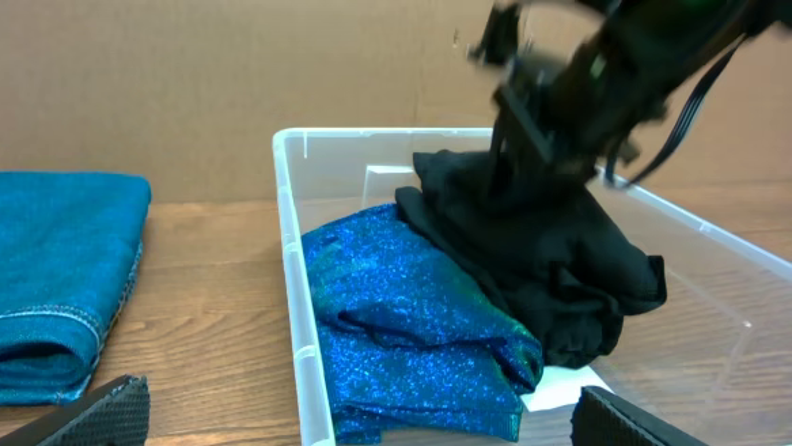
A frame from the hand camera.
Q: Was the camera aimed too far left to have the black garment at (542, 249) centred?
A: yes
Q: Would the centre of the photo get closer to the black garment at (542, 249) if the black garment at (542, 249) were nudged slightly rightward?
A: no
